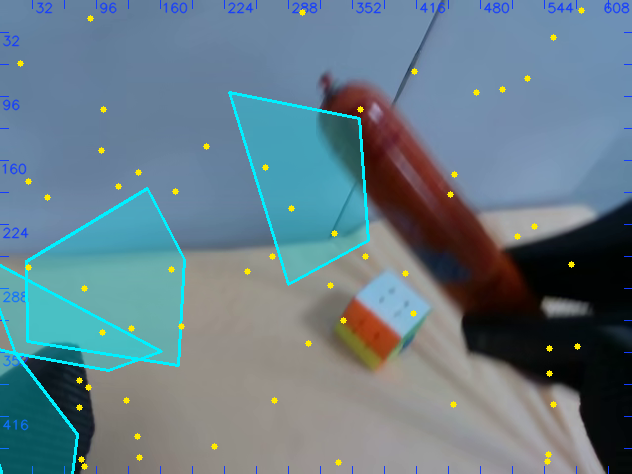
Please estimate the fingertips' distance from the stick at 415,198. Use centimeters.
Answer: 10.8 cm
